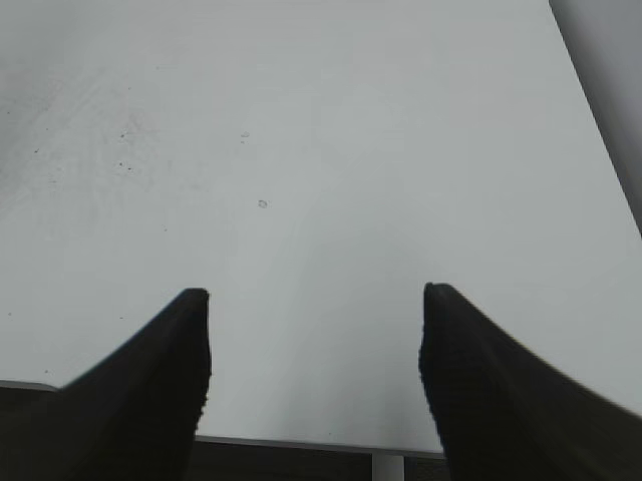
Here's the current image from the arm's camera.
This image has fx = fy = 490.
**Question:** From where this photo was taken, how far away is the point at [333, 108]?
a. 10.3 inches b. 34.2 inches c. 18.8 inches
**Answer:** c.

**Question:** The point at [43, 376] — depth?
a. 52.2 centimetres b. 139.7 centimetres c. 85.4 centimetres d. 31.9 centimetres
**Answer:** d.

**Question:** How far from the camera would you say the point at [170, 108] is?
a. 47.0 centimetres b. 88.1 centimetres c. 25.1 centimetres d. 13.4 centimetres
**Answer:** a.

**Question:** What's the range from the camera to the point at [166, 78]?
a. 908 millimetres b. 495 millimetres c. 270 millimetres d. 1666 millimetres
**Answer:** b.

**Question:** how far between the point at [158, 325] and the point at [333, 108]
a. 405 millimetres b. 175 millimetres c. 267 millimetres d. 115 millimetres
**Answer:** a.

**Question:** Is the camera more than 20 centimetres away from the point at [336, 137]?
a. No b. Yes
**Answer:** b.

